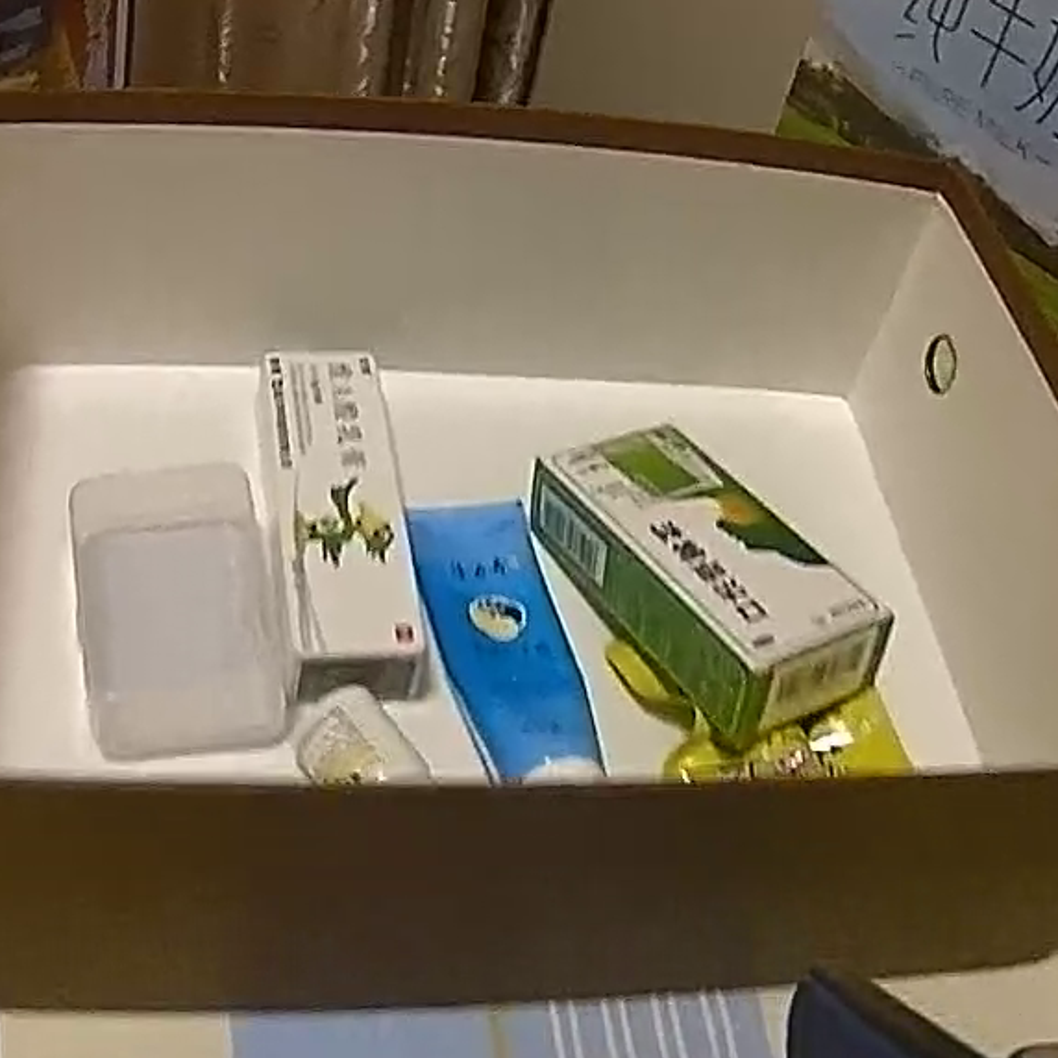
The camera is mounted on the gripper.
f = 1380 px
Prompt: Using clock directions with 12 straight ahead, is the green-and-white box @ (705, 574) nearer 9 o'clock or 3 o'clock for someone in front of the camera facing it?
Response: 9 o'clock.

Prompt: The white medicine box @ (335, 500) would fall on which page of a book spread, right or left, if the image is printed mirrored?
Response: Right.

Prompt: If the white medicine box @ (335, 500) were pushed a little toward the left edge of the frame, would it get farther from the centre?
Response: Yes.

